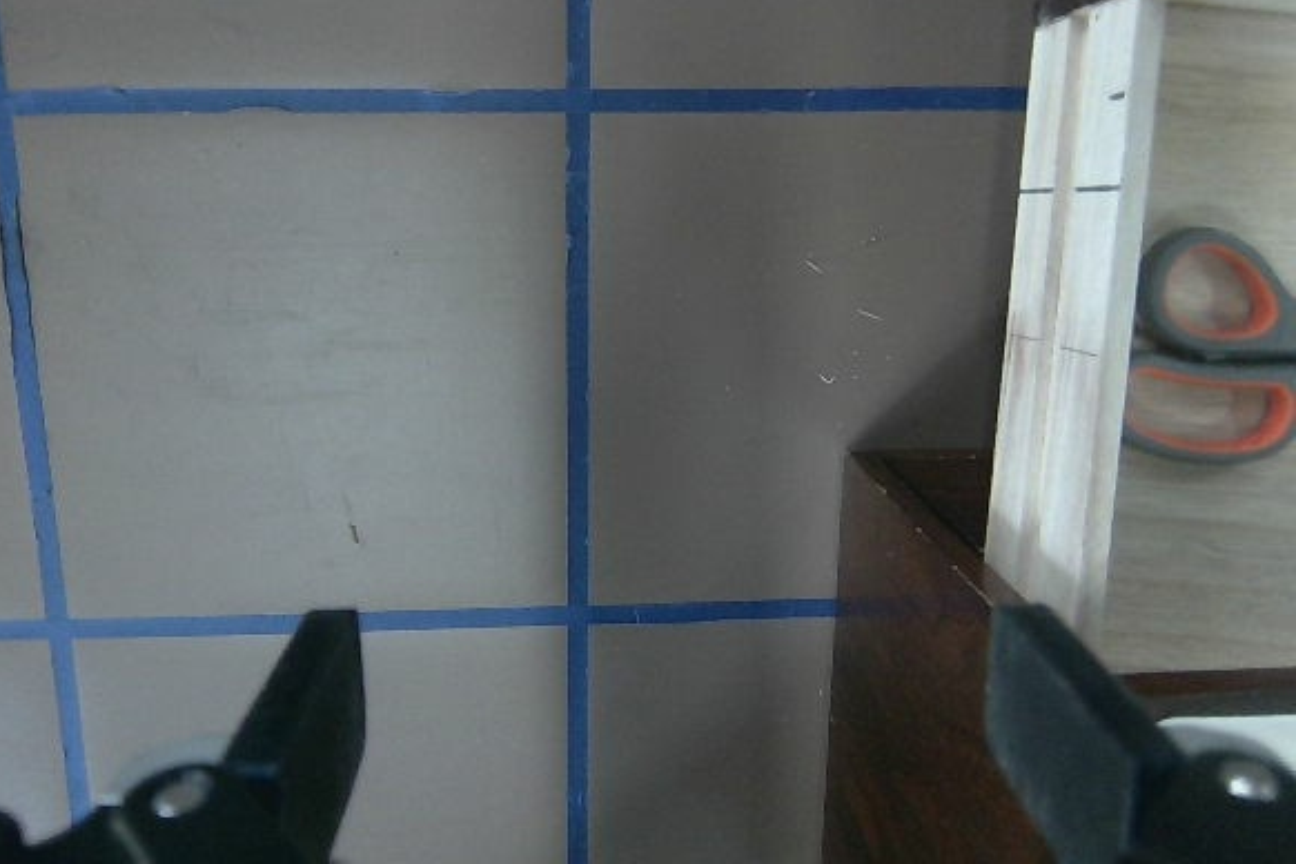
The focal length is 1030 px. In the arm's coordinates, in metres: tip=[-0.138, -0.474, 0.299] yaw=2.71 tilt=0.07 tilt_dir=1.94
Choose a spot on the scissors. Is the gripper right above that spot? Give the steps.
Scissors: pixel (1214, 395)
Where the gripper would land: (585, 359)
Error right in the image ≈ 0.226 m
Error up in the image ≈ -0.001 m
Image right, in the arm's axes = (cos(yaw), sin(yaw)) = (cos(2.71), sin(2.71)) = (-0.908, 0.418)
Image up, in the arm's axes = (-sin(yaw), cos(yaw)) = (-0.418, -0.908)
Move = error right × image right + error up × image up = 0.226 × (-0.908, 0.418) + (-0.001) × (-0.418, -0.908) = (-0.205, 0.095) m
Goal = tip + move = (-0.138, -0.474) + (-0.205, 0.095) = (-0.343, -0.379) m
Distance to move = √((-0.205)² + 0.095²) = 0.226 m
Lined up (within 0.02 m)? 0.226 ≥ 0.02, so no
